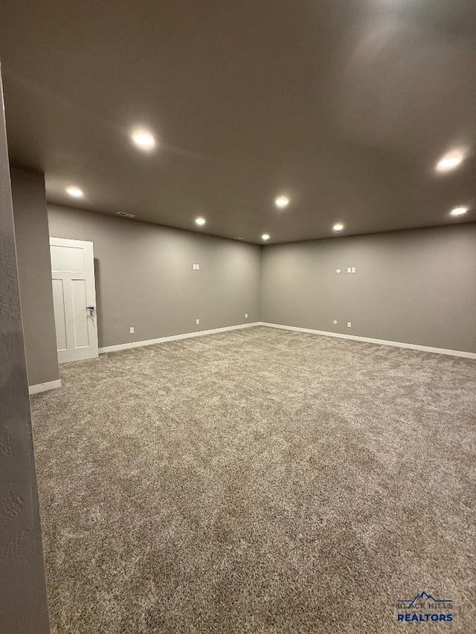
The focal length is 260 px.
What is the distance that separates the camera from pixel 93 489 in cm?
172

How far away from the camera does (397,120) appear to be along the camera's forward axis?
1.89 meters

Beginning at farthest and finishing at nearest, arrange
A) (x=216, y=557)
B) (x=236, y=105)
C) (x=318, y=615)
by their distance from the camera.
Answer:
(x=236, y=105), (x=216, y=557), (x=318, y=615)

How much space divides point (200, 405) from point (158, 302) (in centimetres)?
338

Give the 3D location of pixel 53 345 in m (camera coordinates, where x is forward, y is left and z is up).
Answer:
(3.32, 2.31, -0.36)

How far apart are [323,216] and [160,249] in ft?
10.9

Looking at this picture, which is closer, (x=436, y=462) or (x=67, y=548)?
(x=67, y=548)

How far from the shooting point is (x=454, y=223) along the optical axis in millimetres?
5020

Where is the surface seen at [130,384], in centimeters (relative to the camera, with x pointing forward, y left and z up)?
(343, 139, -88)

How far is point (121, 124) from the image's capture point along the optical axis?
79.6 inches

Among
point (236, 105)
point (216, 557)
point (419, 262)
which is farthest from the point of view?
point (419, 262)

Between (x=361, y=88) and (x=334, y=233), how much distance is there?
472cm

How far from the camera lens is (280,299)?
7.77 metres

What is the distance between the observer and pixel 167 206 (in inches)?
165

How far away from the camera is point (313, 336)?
6.73 meters

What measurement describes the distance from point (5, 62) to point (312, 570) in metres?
3.06

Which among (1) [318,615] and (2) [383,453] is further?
(2) [383,453]

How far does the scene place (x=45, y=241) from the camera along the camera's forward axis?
319 centimetres

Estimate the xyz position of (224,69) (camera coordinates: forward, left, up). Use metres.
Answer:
(1.48, 0.08, 1.39)

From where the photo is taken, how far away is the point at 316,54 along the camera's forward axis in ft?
4.50

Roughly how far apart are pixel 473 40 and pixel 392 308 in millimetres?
5254

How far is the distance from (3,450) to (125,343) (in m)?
4.97

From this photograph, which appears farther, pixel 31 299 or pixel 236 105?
pixel 31 299
